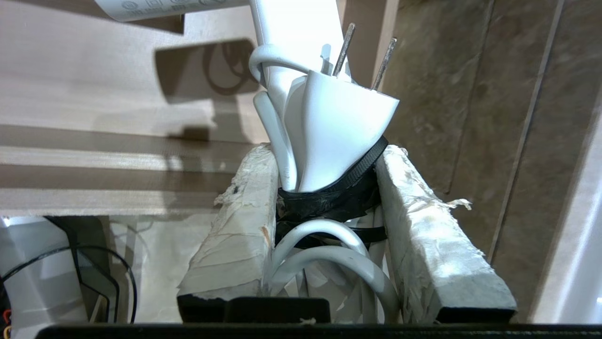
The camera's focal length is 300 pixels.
The camera sees pixel (83, 142) at a depth of 36.0 cm.
The estimated distance from pixel (139, 43) to pixel (490, 251) is 51.3 cm.
The range from the camera to pixel (11, 70) is 34.3 cm.
The picture puts pixel (69, 83) at a depth of 36.6 cm.
The depth of pixel (139, 43) is 38.4 cm.
